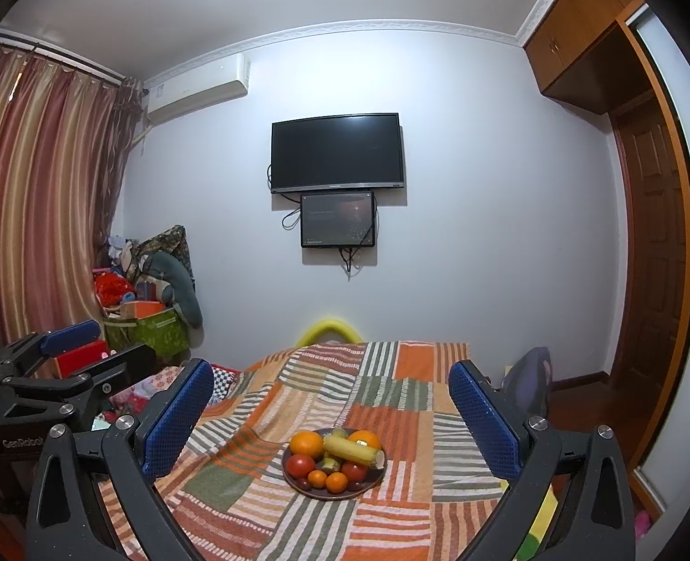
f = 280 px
camera to the spot at x=394, y=458 distance pls
A) 23 cm B) 45 cm C) 12 cm D) 6 cm
Answer: B) 45 cm
Distance, the spot at x=339, y=369 to the spot at x=329, y=374?
A) 4 cm B) 9 cm C) 6 cm D) 2 cm
Answer: A) 4 cm
Seen from the camera, which is farther off, the spot at x=464, y=195 or the spot at x=339, y=369?
A) the spot at x=464, y=195 B) the spot at x=339, y=369
Answer: A) the spot at x=464, y=195
Depth of the spot at x=431, y=381 from the viewer?
A) 72 cm B) 45 cm C) 28 cm
Answer: A) 72 cm
Distance of the spot at x=380, y=288 from the lens?
A) 154 cm B) 316 cm
Answer: A) 154 cm
